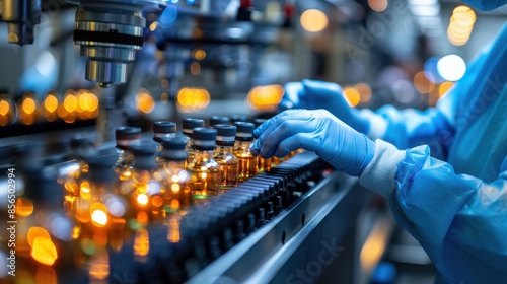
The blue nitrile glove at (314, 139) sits 131 centimeters from the camera.
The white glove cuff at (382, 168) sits 134 centimeters from the camera.
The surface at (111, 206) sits 113 centimeters from the camera.
